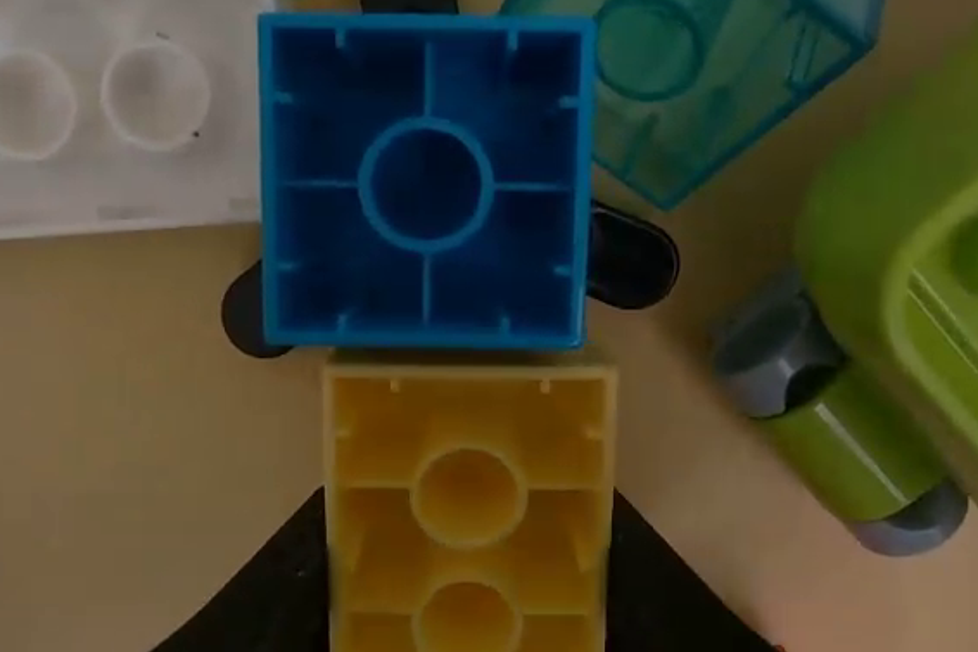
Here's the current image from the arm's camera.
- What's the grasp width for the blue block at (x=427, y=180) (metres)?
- 0.032 m
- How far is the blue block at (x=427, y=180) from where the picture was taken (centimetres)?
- 7.1 cm
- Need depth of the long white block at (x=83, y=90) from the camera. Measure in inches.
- 3.1 in
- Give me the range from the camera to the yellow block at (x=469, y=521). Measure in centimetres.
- 7.4 cm
